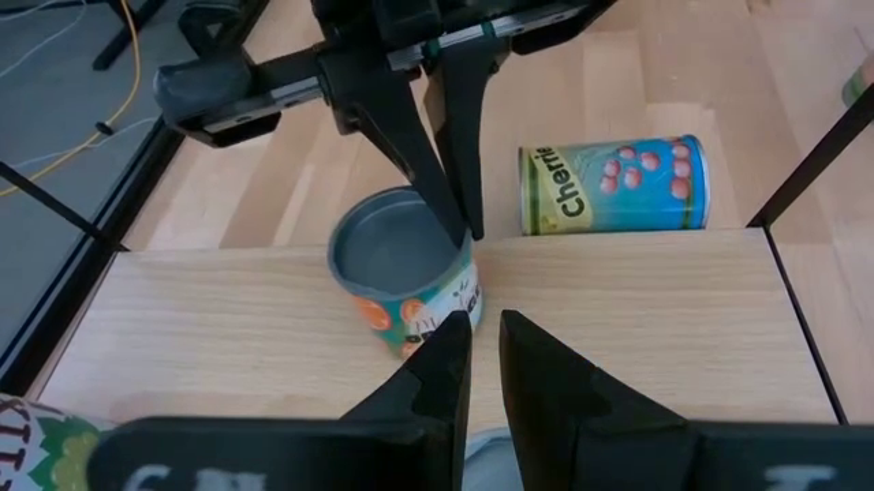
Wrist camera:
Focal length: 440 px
how far ahead of the gripper tips is the can at 620,186 along its axis
In inches, please.

about 5.5 inches

Side offset from my fingertips to the can at 620,186 in inches?

right by 3.4 inches

